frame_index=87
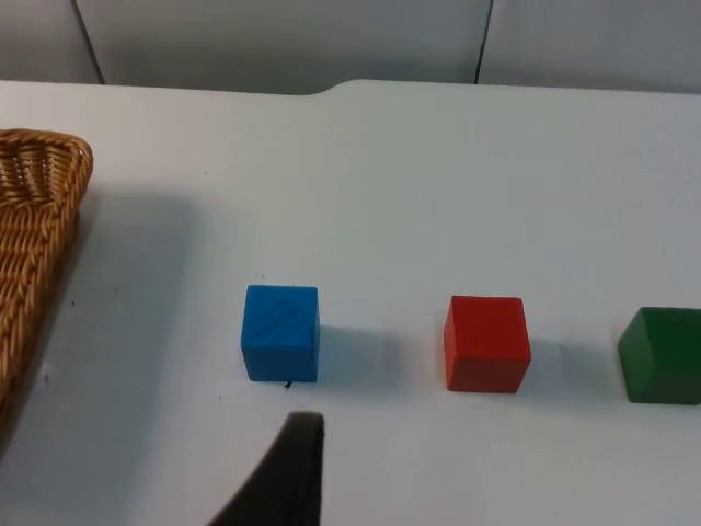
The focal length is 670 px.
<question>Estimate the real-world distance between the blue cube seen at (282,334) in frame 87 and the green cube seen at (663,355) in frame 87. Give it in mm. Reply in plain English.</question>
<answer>Measured point to point, the blue cube seen at (282,334) in frame 87 and the green cube seen at (663,355) in frame 87 are 238 millimeters apart.</answer>
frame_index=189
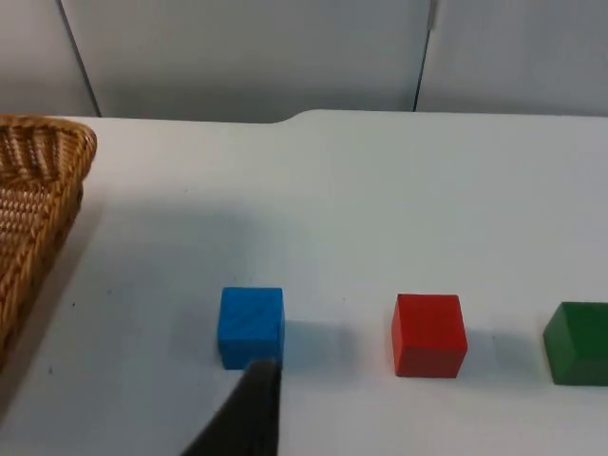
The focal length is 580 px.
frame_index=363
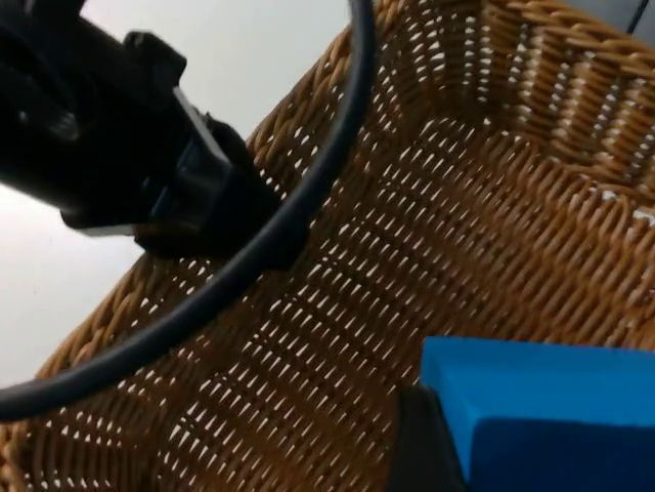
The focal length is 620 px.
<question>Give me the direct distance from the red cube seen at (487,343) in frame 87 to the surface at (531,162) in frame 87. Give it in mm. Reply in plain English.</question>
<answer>distance from the red cube seen at (487,343) in frame 87 to the surface at (531,162) in frame 87 is roughly 233 millimeters</answer>
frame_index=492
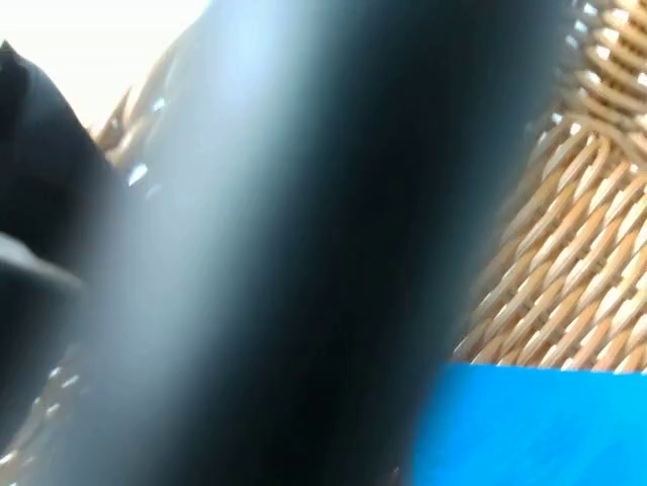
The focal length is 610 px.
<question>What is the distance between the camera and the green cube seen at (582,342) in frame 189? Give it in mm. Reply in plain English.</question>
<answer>The camera sees the green cube seen at (582,342) in frame 189 at a depth of 422 millimeters.</answer>
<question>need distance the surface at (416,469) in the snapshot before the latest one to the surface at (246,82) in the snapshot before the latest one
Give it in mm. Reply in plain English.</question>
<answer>The distance separating the surface at (416,469) in the snapshot before the latest one and the surface at (246,82) in the snapshot before the latest one is roughly 402 millimeters.</answer>
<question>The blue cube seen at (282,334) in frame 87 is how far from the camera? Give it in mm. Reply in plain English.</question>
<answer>The image puts the blue cube seen at (282,334) in frame 87 at a depth of 421 millimeters.</answer>
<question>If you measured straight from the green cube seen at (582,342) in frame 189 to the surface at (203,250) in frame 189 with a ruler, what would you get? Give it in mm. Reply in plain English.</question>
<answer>The Euclidean distance from the green cube seen at (582,342) in frame 189 to the surface at (203,250) in frame 189 measures 321 millimeters.</answer>
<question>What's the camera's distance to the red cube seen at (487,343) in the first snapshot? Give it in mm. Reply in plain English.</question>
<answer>In camera coordinates, the red cube seen at (487,343) in the first snapshot has a depth of 419 millimeters.</answer>
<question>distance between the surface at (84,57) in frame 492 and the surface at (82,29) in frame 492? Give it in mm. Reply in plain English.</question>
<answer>Between the surface at (84,57) in frame 492 and the surface at (82,29) in frame 492, the distance is 16 millimeters.</answer>
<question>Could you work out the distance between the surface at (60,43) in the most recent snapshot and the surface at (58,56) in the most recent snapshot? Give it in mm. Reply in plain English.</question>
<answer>The vector from the surface at (60,43) in the most recent snapshot to the surface at (58,56) in the most recent snapshot has a length of 8 millimeters.</answer>
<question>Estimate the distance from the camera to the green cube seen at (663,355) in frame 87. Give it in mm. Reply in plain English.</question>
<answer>From the lens, the green cube seen at (663,355) in frame 87 is about 420 millimeters away.</answer>
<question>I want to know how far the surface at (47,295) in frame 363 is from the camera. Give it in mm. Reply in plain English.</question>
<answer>From where the picture was taken, the surface at (47,295) in frame 363 is about 401 millimeters away.</answer>
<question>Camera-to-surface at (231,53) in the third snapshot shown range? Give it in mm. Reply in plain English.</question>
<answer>The camera sees the surface at (231,53) in the third snapshot shown at a depth of 459 millimeters.</answer>
